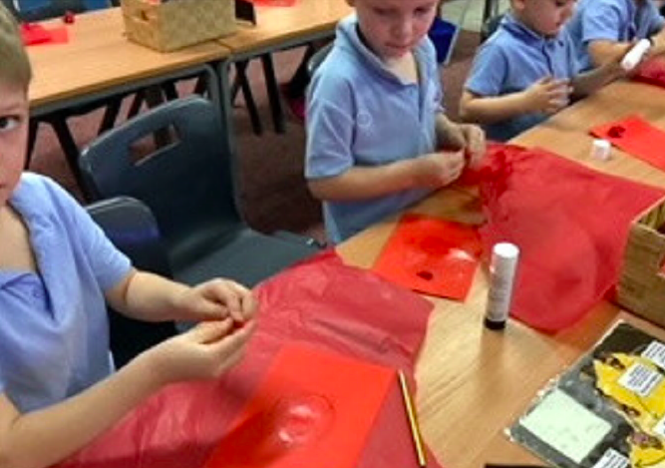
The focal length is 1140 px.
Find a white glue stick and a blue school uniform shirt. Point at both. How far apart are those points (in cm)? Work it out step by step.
White glue stick: pixel (500, 284), depth ≈ 139.1 cm
Blue school uniform shirt: pixel (367, 124), depth ≈ 171.8 cm
Offset in the image plane ≈ 27.4 cm
Depth offset = 171.8 - 139.1 = 32.7 cm
Total distance = √(offset in the image plane² + depth offset²) = √(27.4² + 32.7²) = 42.7 cm
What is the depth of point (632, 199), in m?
1.650
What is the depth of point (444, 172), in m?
1.663
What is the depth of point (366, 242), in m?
1.569
